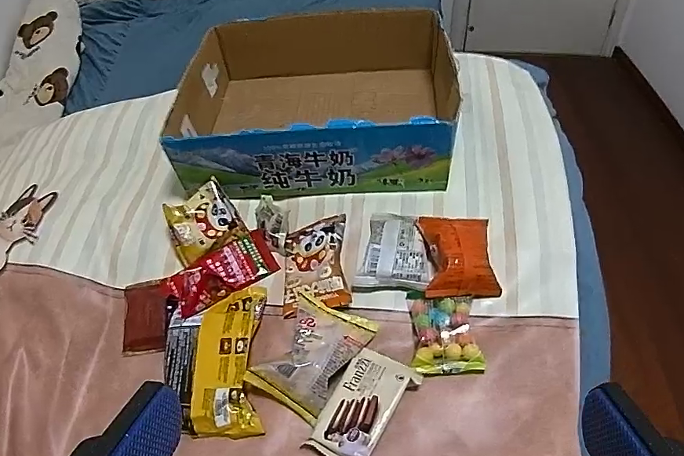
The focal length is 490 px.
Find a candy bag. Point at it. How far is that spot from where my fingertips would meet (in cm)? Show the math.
Where the fingertips would meet: at (382, 379), depth ~ 12.9 cm
Candy bag: at (447, 349), depth ~ 46.3 cm
Ahead = object depth - fingertip depth = 46.3 - 12.9 = 33.4 cm
Right of the fingertips ~ 6.7 cm
Down from the fingertips ~ 6.5 cm
Total distance = sqrt(ahead**2 + right**2 + down**2) = sqrt(33.4**2 + 6.7**2 + 6.5**2) = 34.7 cm
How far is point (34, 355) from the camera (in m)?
0.431
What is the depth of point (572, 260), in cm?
51.9
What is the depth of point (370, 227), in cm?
54.3
